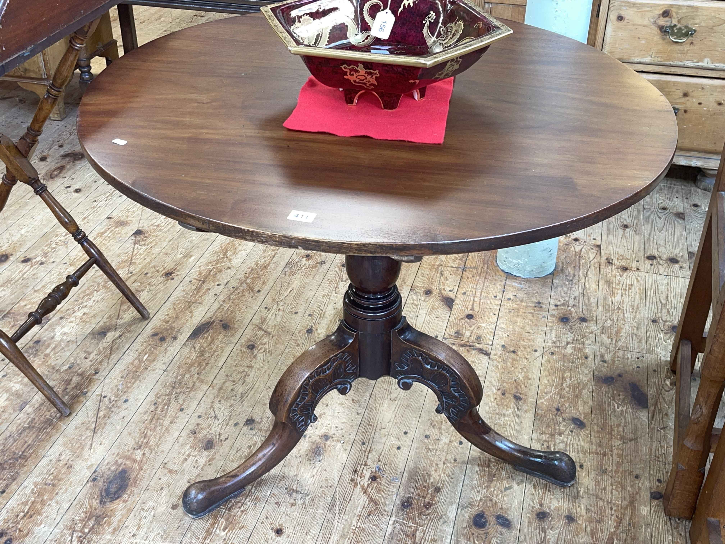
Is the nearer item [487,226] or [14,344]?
[487,226]

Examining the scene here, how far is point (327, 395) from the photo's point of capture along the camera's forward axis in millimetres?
1730

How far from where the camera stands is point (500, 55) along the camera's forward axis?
1470 millimetres

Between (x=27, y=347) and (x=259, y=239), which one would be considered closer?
(x=259, y=239)

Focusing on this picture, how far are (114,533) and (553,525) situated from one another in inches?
35.2

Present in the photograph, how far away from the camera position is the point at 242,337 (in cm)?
189

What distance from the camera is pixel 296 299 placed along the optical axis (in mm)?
2027

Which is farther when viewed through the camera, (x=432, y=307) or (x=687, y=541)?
(x=432, y=307)

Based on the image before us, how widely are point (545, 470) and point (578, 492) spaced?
82 millimetres

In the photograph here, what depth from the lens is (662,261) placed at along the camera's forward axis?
2.18 meters

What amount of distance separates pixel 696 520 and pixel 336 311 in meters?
1.04

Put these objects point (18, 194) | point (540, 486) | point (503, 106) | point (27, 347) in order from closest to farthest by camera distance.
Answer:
point (503, 106) → point (540, 486) → point (27, 347) → point (18, 194)

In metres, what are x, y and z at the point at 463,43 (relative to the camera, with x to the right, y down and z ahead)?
(0.17, -0.39, 1.18)

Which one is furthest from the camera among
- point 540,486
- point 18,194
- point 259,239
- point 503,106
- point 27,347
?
point 18,194

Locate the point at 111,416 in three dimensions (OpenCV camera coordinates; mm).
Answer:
(-602, 346, 1647)

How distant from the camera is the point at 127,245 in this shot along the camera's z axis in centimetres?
226

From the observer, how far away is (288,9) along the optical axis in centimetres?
128

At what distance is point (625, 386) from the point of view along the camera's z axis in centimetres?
173

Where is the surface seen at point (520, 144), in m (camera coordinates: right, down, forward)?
(0.26, -0.21, 1.11)

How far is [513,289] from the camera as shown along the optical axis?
2.07m

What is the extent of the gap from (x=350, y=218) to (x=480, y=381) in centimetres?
88

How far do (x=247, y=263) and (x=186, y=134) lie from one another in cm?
109

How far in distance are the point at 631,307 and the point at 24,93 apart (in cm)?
281
